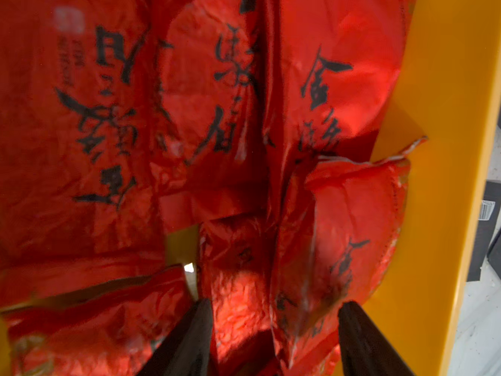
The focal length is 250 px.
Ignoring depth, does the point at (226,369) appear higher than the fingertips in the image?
No.
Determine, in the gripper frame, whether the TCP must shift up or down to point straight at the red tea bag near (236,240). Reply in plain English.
To aim directly at the red tea bag near (236,240), the end effector must shift, in its own frame, up.
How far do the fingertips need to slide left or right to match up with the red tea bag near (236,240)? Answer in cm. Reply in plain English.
The arm's lateral step to align the jaws with the red tea bag near (236,240) is 1.6 cm to the left.
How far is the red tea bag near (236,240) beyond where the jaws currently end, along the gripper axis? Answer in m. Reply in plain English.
Measured along the approach axis, the fingertips are short of the red tea bag near (236,240) by 0.011 m.
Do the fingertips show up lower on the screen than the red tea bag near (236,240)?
Yes.
